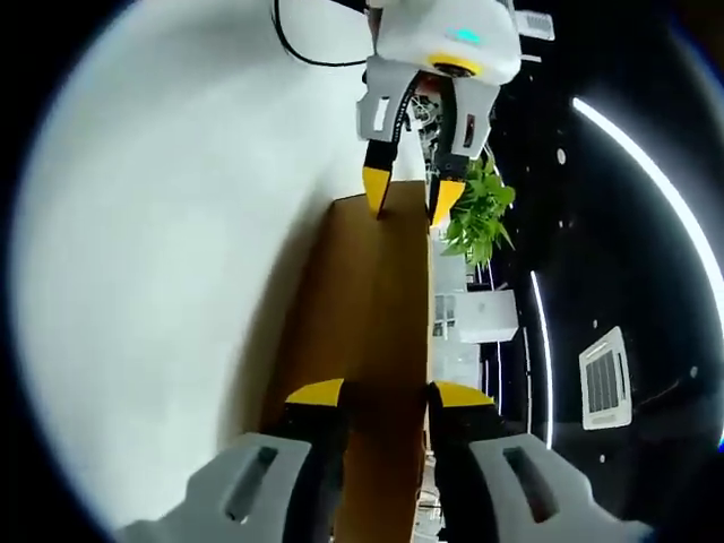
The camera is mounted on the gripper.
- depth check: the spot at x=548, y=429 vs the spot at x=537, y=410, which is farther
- The spot at x=537, y=410.
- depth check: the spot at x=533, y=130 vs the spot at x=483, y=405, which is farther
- The spot at x=533, y=130.
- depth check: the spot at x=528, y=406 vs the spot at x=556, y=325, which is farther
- The spot at x=528, y=406.
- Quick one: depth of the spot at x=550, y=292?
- 3.13 m.
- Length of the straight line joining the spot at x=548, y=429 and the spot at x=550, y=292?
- 2.30 m.
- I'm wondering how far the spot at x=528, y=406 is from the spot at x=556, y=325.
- 1.94 m.
